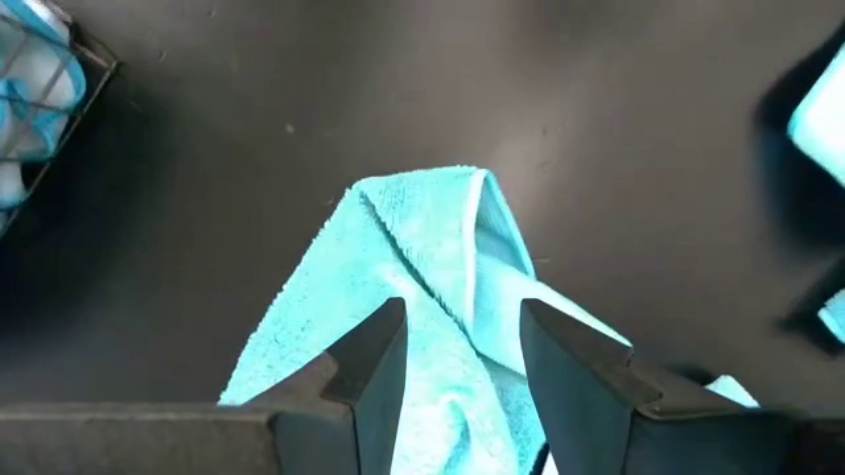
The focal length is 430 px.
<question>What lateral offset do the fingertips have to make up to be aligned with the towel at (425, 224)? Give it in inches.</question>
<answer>Left 0.4 in.</answer>
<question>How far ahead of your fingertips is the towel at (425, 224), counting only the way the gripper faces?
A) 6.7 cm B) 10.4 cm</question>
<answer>B)</answer>
